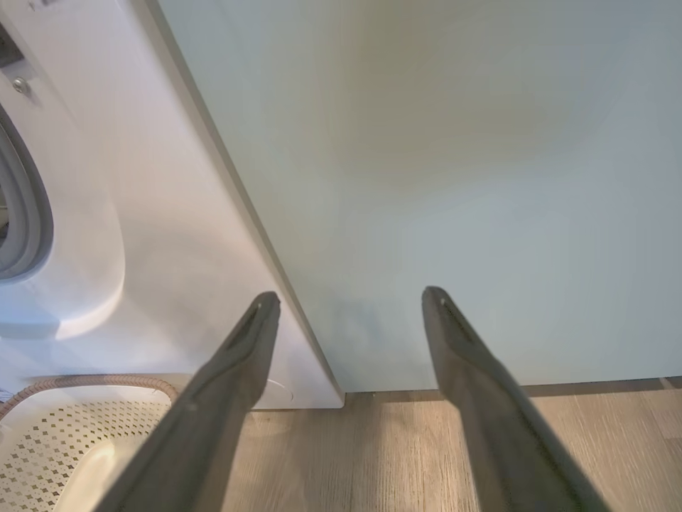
Question: Which object has the greater depth, the surface at column 369, row 93 or the washing machine located at column 133, row 178?
Answer: That would be the washing machine located at column 133, row 178.

Question: What distance separates the basket from the camera (centimeters)?
Answer: It's 45.3 cm away.

